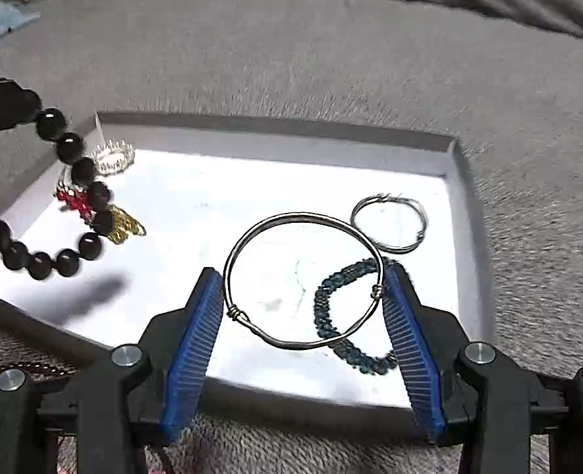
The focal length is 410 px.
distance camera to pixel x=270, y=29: 50 centimetres.
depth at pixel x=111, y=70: 43 centimetres.
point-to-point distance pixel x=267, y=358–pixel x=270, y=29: 46 centimetres.
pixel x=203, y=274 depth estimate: 12 centimetres.
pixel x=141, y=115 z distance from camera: 30 centimetres.
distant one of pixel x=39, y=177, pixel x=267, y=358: Pixel x=39, y=177.
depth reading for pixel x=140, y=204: 27 centimetres.
